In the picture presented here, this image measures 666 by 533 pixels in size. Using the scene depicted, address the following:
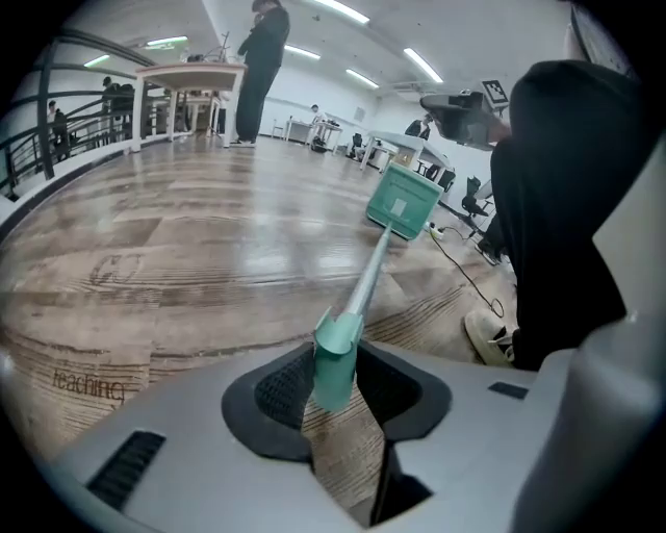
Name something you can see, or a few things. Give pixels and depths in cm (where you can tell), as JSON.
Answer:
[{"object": "pan", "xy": [405, 201], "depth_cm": 56.9}, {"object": "green end grip", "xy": [336, 358]}]

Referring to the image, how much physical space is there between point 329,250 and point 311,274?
9.0 cm

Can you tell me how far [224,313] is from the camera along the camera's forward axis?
16.2 centimetres

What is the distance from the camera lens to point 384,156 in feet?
17.490

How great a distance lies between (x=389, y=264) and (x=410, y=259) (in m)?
0.115

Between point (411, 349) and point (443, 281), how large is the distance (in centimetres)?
31.3

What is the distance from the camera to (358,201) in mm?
742

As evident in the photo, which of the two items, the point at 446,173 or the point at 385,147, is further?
the point at 385,147

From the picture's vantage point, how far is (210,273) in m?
0.193

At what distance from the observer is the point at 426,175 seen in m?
3.593

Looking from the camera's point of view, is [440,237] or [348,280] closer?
[348,280]

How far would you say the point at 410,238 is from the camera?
55.8cm

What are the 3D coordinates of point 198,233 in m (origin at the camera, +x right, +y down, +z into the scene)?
(-0.255, -0.059, 0.236)

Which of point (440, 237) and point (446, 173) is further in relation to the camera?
point (446, 173)

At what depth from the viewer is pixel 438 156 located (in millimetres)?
1757

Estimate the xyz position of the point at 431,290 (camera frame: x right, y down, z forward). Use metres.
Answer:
(0.244, 0.065, 0.361)

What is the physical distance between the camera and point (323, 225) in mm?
413

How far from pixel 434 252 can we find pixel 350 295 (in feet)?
1.710
